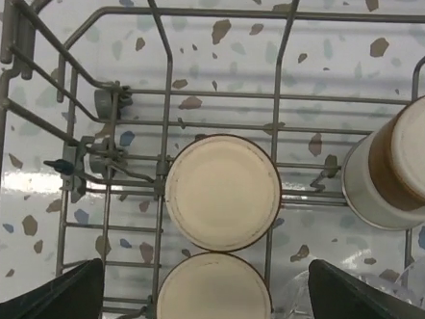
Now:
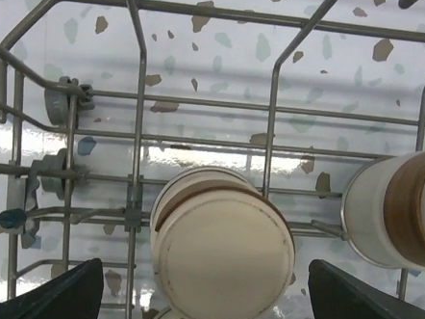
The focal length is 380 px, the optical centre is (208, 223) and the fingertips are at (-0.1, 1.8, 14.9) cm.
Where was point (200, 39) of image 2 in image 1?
[219, 50]
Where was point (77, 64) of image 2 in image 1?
[120, 75]
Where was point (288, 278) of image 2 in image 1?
[275, 207]
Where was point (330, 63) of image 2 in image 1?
[331, 61]
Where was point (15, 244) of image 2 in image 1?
[66, 201]
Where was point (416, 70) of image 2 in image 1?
[412, 62]
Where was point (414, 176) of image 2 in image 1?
[388, 127]
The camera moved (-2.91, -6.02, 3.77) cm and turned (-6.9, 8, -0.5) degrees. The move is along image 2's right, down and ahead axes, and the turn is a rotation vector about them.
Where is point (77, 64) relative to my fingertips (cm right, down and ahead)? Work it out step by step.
Same point in image 1: (120, 75)
Lens distortion: small
Without the rotation = (120, 75) rotated by (6.9, -8, 0.5) degrees = (56, 10)
Parallax in y = 10 − 64 = -54 px
Pixels from centre = 10 − 223 = -213 px
Depth = (focal length × move down − pixels from centre × move ahead) ÷ parallax = (380 × (-6.02) − (-213) × 3.77) ÷ (-54) = (-2287.6 − (-803.01)) ÷ (-54) = -1484.59 ÷ (-54) = 27.5 cm
Right of the camera ≈ -9.6 cm
Down from the camera ≈ -11.7 cm
Offset = (right, down, depth) − fingertips = (-9.6, -11.7, 27.5) − (-0.1, 1.8, 14.9) = (-9.5, -13.5, 12.6) cm
Between the fingers? no
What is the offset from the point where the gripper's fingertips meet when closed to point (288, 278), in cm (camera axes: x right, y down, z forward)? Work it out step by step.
Same point in image 1: (275, 207)
Lens distortion: small
Without the rotation = (275, 207) rotated by (6.9, -8, 0.5) degrees = (222, 162)
Parallax in y = 162 − 278 = -116 px
Pixels from centre = 162 − 223 = -61 px
Depth = (focal length × move down − pixels from centre × move ahead) ÷ parallax = (380 × (-6.02) − (-61) × 3.77) ÷ (-116) = (-2287.6 − (-229.97)) ÷ (-116) = -2057.63 ÷ (-116) = 17.7 cm
Right of the camera = (x − centre x) × depth ÷ focal length = (288 − 208) × 17.7 ÷ 380 = 3.7 cm
Down from the camera = (y − centre y) × depth ÷ focal length = (278 − 223) × 17.7 ÷ 380 = 2.6 cm
Offset = (right, down, depth) − fingertips = (3.7, 2.6, 17.7) − (-0.1, 1.8, 14.9) = (3.8, 0.8, 2.8) cm
Between the fingers? no
